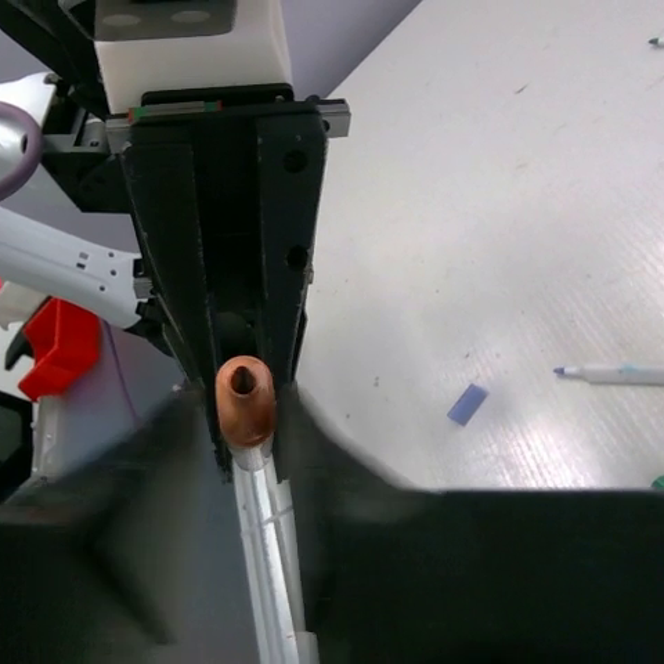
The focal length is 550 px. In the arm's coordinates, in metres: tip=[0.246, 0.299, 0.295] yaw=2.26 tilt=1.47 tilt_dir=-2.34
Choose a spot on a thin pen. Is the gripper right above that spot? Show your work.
Thin pen: at (630, 374)
Where the gripper would land: (597, 537)
Gap right in the image ≈ 0.046 m
Gap up in the image ≈ 0.089 m
Image right, in the arm's axes = (cos(yaw), sin(yaw)) = (cos(2.26), sin(2.26)) = (-0.636, 0.772)
Image up, in the arm's axes = (-sin(yaw), cos(yaw)) = (-0.772, -0.636)
Move = gap right * image right + gap up * image up = 0.046 * (-0.636, 0.772) + 0.089 * (-0.772, -0.636) = (-0.098, -0.021) m
New position = tip + move = (0.246, 0.299) + (-0.098, -0.021) = (0.148, 0.278) m
Length of the move = sqrt((-0.098)^2 + (-0.021)^2) = 0.100 m
Lined up (within 0.02 m)? 0.100 >= 0.02, so no
